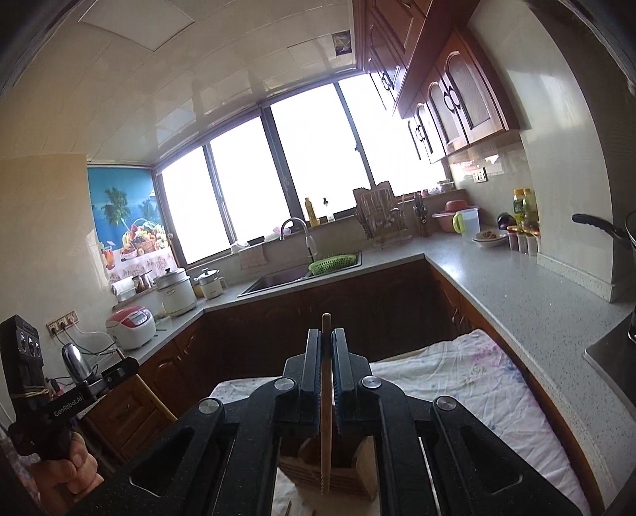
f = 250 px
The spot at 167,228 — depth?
210.6 centimetres
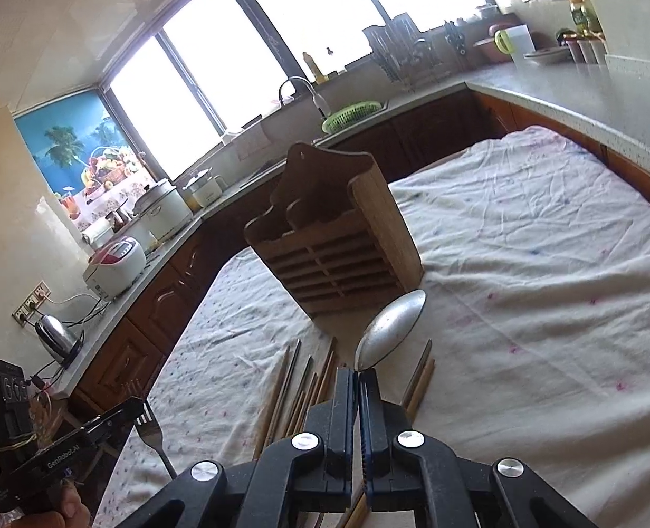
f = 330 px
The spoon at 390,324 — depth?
11.7 centimetres
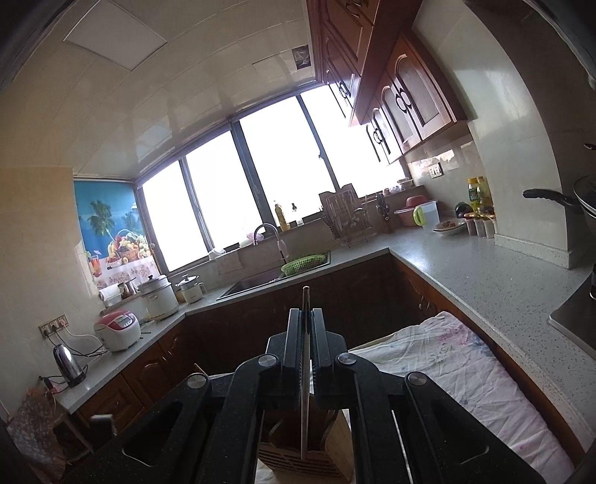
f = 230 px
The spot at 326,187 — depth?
187.6 centimetres
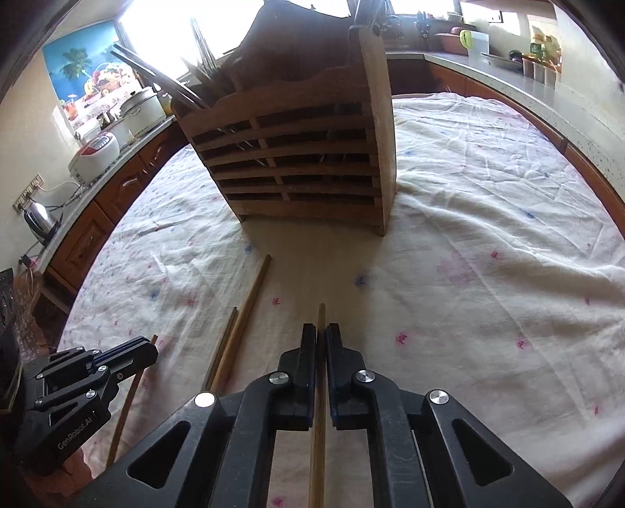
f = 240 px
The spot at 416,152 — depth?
22.1 centimetres
